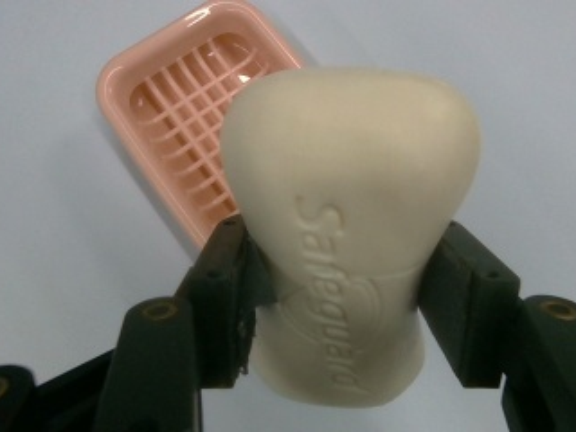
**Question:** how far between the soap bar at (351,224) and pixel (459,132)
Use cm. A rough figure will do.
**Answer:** 3

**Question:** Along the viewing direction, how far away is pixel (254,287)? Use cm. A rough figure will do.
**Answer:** 9

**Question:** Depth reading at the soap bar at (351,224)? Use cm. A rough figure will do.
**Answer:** 8

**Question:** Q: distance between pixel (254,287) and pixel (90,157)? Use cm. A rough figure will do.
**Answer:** 15

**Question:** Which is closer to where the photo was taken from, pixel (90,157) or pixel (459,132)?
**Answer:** pixel (459,132)

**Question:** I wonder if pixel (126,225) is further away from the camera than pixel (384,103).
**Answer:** yes

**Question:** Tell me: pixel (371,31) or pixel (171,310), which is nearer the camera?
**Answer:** pixel (171,310)

